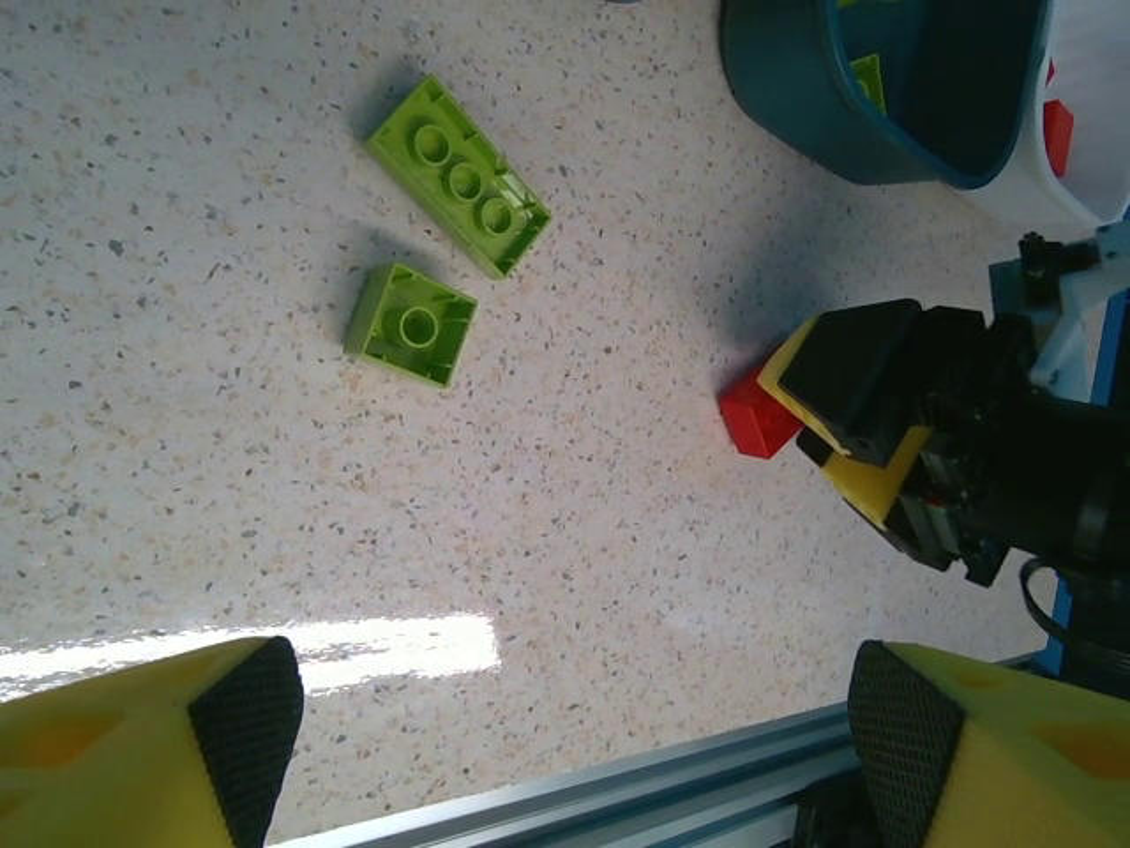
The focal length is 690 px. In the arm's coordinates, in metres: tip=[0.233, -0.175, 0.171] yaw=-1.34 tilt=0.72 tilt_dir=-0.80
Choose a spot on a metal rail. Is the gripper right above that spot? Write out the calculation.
Metal rail: at (618, 797)
Where the gripper would land: (279, 478)
Offset right in the image ≈ 0.149 m
Offset up in the image ≈ -0.179 m
Image right, in the arm's axes = (cos(yaw), sin(yaw)) = (cos(-1.34), sin(-1.34)) = (0.229, -0.973)
Image up, in the arm's axes = (-sin(yaw), cos(yaw)) = (0.973, 0.229)
Move = offset right × image right + offset up × image up = 0.149 × (0.229, -0.973) + (-0.179) × (0.973, 0.229) = (-0.140, -0.186) m
New position = tip + move = (0.233, -0.175) + (-0.140, -0.186) = (0.093, -0.361) m
Distance to move = √((-0.140)² + (-0.186)²) = 0.233 m
Lined up (within 0.02 m)? 0.233 ≥ 0.02, so no
